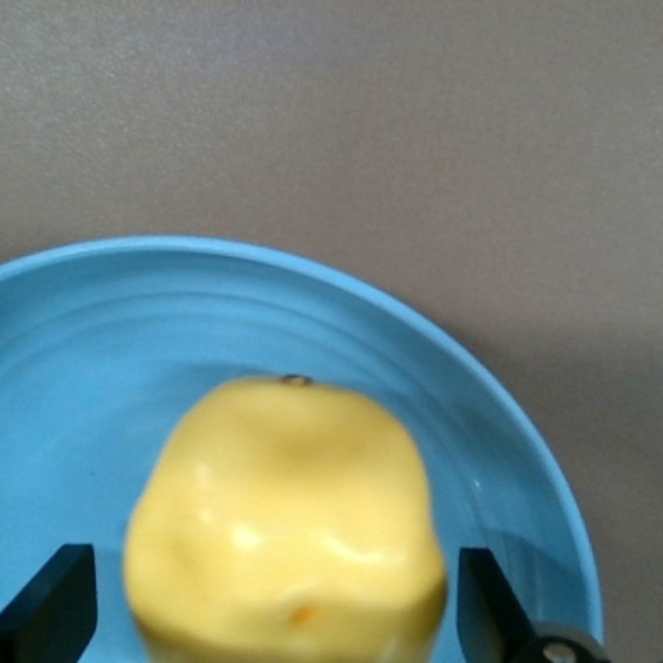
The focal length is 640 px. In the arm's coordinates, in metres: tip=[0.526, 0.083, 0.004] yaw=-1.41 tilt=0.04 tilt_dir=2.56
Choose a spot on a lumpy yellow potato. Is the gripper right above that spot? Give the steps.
Lumpy yellow potato: pixel (286, 553)
Where the gripper would land: (282, 564)
Gap right in the picture ≈ 0.004 m
Gap up in the picture ≈ 0.020 m
Picture right, in the arm's axes = (cos(yaw), sin(yaw)) = (cos(-1.41), sin(-1.41)) = (0.160, -0.987)
Picture up, in the arm's axes = (-sin(yaw), cos(yaw)) = (0.987, 0.160)
Move = gap right × picture right + gap up × picture up = 0.004 × (0.160, -0.987) + 0.020 × (0.987, 0.160) = (0.020, -0.001) m
New position = tip + move = (0.526, 0.083) + (0.020, -0.001) = (0.546, 0.082) m
Distance to move = √(0.020² + (-0.001)²) = 0.02002 m
Lined up (within 0.02 m)? 0.02002 ≥ 0.02, so no
